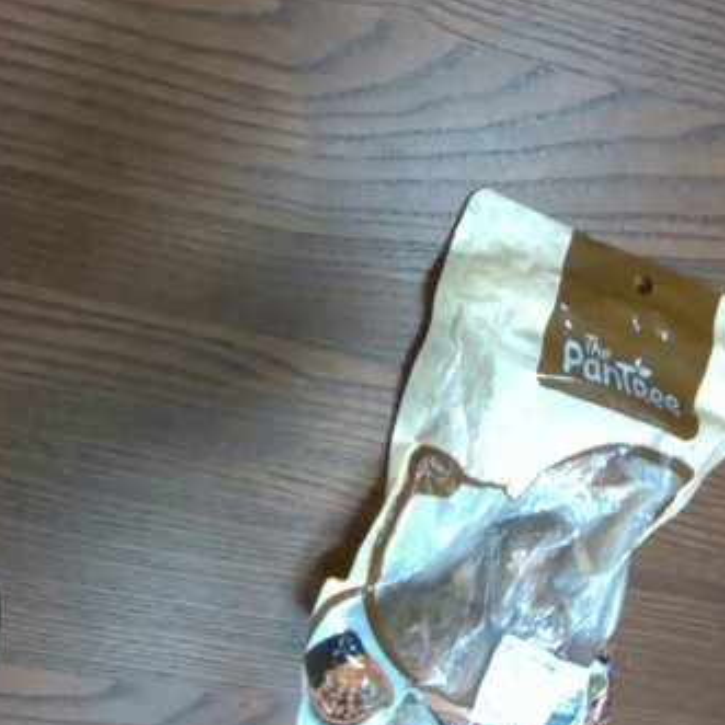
Query: Is the packet seen at (603, 375) at a distance of less than 10 cm from the tips of the gripper fingers?
[A] Yes
[B] No
Result: B
